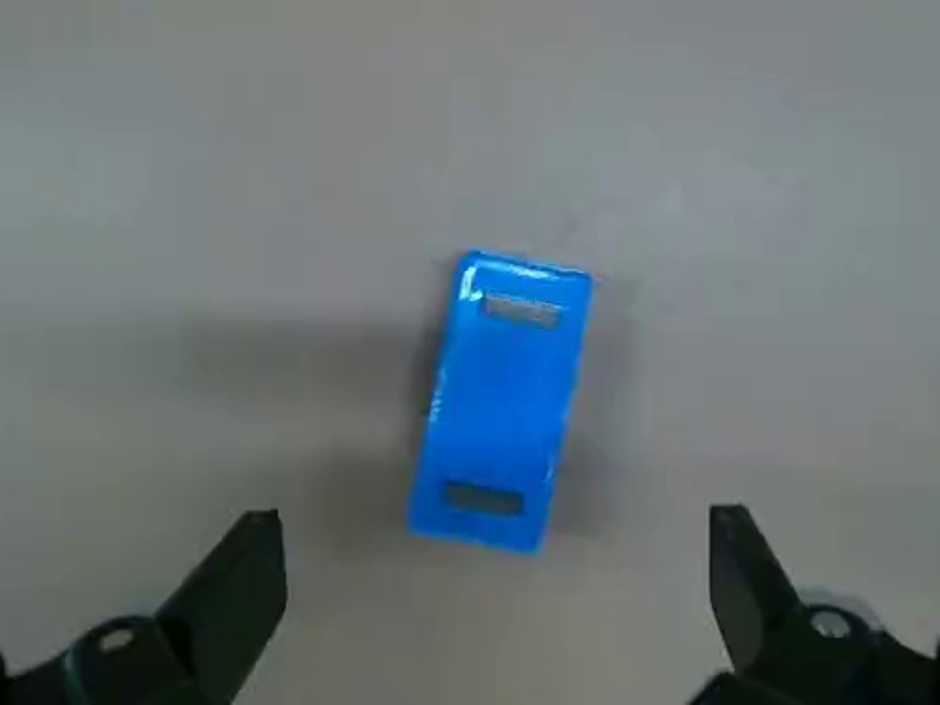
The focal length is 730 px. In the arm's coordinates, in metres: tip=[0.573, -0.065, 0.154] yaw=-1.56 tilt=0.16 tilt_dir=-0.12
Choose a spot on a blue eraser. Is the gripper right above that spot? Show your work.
Blue eraser: pixel (516, 311)
Spot straight below the gripper: (514, 418)
Offset right in the image ≈ 0.001 m
Offset up in the image ≈ 0.039 m
Image right, in the arm's axes = (cos(yaw), sin(yaw)) = (cos(-1.56), sin(-1.56)) = (0.011, -1.000)
Image up, in the arm's axes = (-sin(yaw), cos(yaw)) = (1.000, 0.011)
Move = offset right * image right + offset up * image up = 0.001 * (0.011, -1.000) + 0.039 * (1.000, 0.011) = (0.039, -0.001) m
Goal = tip + move = (0.573, -0.065) + (0.039, -0.001) = (0.612, -0.066) m
Distance to move = sqrt(0.039^2 + (-0.001)^2) = 0.039 m
Lined up (within 0.02 m)? 0.039 >= 0.02, so no
